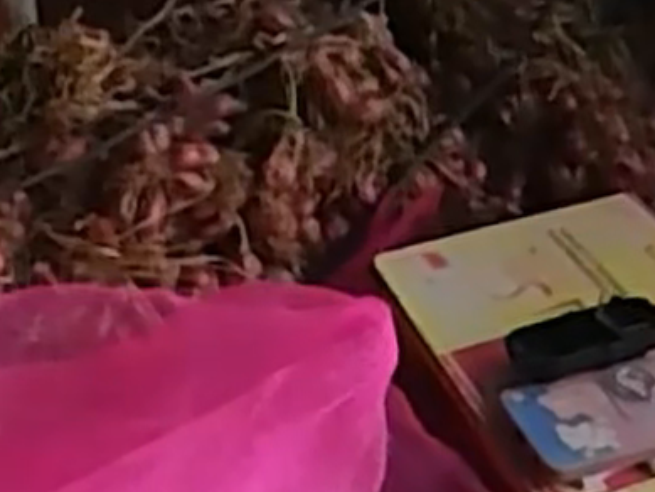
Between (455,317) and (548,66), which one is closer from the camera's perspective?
(455,317)

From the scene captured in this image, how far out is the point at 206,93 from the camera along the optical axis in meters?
1.082

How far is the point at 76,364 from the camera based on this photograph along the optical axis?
0.512 metres

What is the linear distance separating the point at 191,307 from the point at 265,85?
596mm

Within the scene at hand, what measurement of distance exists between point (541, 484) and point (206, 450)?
1.516ft

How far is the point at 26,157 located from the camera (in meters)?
1.063

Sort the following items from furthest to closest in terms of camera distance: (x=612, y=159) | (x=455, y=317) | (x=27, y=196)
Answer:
(x=612, y=159)
(x=27, y=196)
(x=455, y=317)

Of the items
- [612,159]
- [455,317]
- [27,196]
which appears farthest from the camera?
[612,159]

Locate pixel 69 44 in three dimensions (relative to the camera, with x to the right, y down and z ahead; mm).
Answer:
(-210, -164, 1038)

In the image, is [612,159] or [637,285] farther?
[612,159]

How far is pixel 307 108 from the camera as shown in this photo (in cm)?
105.5

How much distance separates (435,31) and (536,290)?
1.315 feet

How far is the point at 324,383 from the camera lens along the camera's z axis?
407mm

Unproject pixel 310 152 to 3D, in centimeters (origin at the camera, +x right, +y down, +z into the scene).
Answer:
(-1.4, -7.8, 106.3)

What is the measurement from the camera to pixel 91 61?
1043 mm

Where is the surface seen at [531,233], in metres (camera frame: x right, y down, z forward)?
(0.163, -0.011, 1.037)

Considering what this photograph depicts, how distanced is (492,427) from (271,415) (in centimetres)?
47.5

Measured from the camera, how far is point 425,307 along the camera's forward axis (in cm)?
95.3

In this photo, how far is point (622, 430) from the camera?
0.827 meters

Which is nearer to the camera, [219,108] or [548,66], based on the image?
[219,108]

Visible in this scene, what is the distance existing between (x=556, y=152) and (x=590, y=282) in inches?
8.73

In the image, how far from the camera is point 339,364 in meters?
0.409

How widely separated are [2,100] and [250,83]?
8.12 inches
